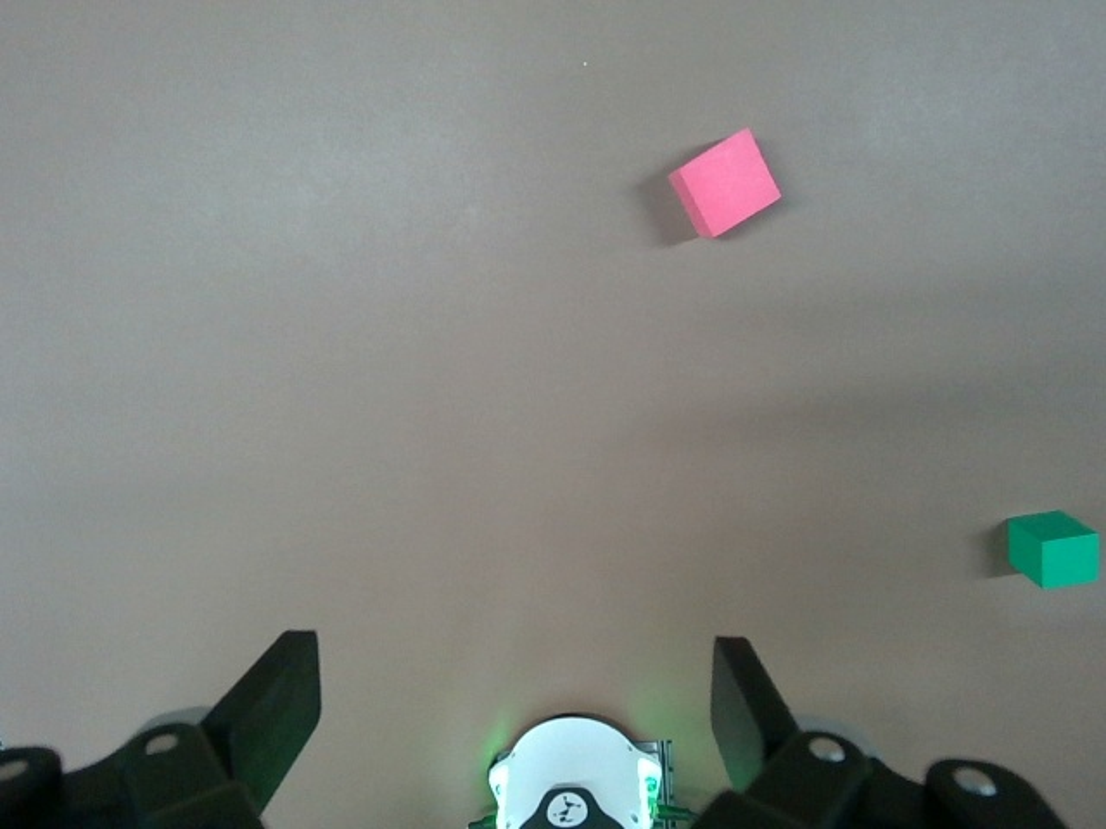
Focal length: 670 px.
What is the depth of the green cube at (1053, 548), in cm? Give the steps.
Real span ≈ 7.3 cm
Edge pixels: (1053, 512), (1053, 588)
Span in pixels = 588 - 512 = 76 px
Depth = focal length * real span / span in pixels = 670 * 7.3 / 76 = 64.4 cm
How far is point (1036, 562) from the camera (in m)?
0.614
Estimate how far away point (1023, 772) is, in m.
0.729
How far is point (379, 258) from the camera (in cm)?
59.6
